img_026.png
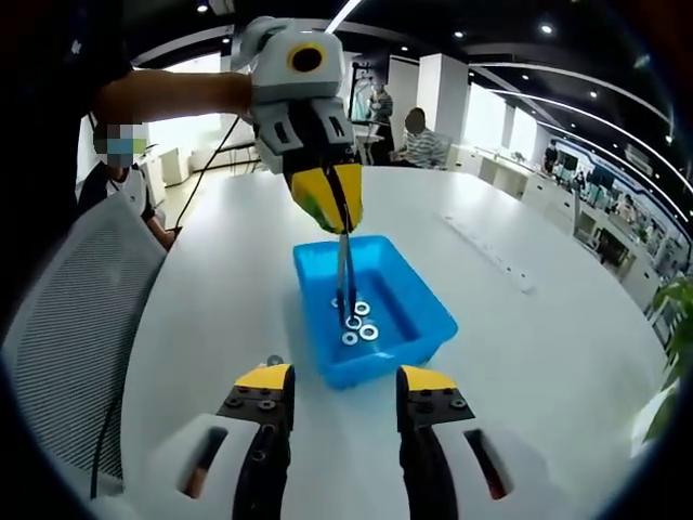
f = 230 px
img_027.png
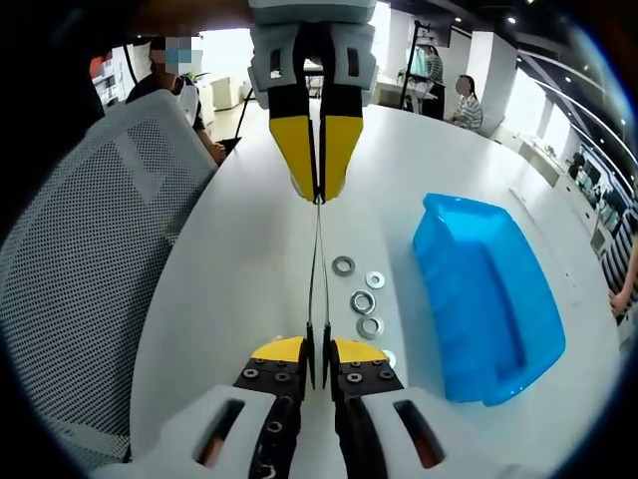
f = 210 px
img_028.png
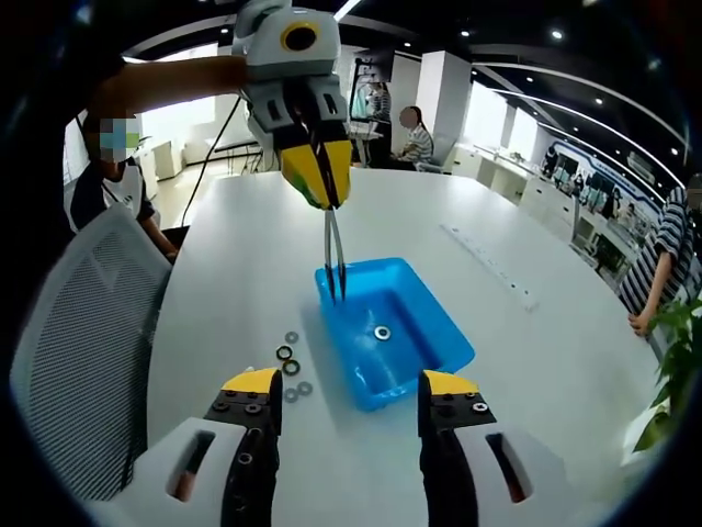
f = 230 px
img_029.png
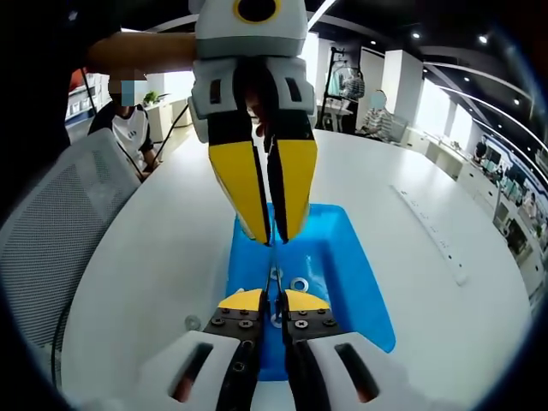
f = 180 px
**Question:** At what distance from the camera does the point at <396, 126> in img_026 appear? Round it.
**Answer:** Around 349 centimeters.

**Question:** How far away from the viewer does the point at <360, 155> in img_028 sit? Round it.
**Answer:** Maybe 223 centimeters.

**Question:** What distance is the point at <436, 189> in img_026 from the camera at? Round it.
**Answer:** I'd say 69 centimeters.

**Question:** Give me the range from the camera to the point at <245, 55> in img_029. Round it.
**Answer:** Roughly 9 centimeters from the viewpoint.

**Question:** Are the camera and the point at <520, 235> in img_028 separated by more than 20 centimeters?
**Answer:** yes

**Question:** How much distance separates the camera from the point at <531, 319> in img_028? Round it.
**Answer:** Its depth is about 31 centimeters.

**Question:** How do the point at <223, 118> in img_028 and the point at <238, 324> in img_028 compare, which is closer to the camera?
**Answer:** Looks like the point at <238, 324> in img_028.

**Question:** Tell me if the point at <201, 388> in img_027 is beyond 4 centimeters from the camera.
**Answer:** yes

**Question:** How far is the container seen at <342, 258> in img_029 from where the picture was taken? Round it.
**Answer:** Depth: 18 centimeters.

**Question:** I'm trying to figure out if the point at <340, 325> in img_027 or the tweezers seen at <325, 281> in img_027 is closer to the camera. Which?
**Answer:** Pretty sure it's the point at <340, 325> in img_027.

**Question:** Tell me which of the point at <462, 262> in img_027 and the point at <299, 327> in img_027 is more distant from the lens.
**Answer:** It's the point at <299, 327> in img_027.

